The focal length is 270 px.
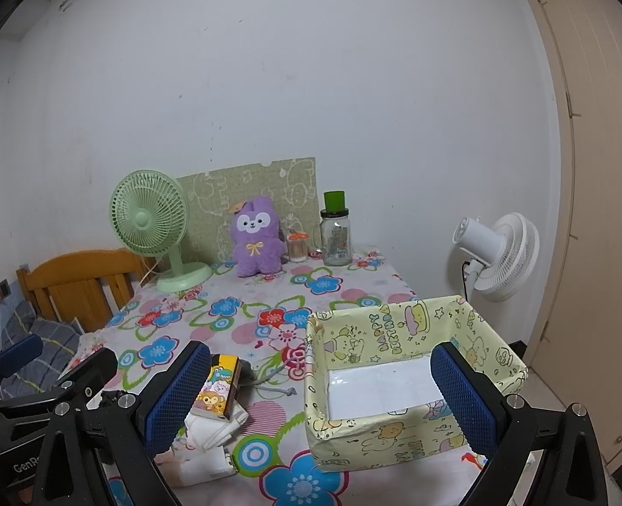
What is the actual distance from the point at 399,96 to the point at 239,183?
0.563 meters

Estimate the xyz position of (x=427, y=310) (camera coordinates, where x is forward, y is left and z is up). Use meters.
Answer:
(0.302, -0.144, -0.070)

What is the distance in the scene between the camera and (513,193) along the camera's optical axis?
2.612ft

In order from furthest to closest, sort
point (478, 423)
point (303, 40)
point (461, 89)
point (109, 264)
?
point (109, 264) → point (461, 89) → point (303, 40) → point (478, 423)

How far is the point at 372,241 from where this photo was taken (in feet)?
2.748

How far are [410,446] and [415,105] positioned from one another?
85.9 cm

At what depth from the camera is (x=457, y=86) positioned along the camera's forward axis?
0.673 m

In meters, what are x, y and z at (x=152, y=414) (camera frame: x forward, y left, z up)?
(0.058, 0.048, -0.047)

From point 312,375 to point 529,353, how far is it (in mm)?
1460

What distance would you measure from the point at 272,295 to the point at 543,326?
1301 millimetres

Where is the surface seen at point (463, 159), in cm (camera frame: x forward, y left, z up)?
(75.8, -51.1, 32.5)

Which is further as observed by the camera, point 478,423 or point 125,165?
point 125,165

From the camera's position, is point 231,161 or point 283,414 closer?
point 283,414

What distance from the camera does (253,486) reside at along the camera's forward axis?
0.183 metres

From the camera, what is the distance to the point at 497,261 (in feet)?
2.144

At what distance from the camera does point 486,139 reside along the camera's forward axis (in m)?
0.733

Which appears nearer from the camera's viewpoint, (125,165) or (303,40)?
(303,40)

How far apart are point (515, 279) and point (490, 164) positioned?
1.451ft

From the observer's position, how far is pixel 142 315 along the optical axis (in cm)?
53.4

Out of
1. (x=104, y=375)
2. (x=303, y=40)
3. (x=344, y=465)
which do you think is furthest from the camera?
(x=303, y=40)

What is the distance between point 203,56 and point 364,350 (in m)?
0.895

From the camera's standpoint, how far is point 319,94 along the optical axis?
68.6 centimetres

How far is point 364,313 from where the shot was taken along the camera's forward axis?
30.1 cm
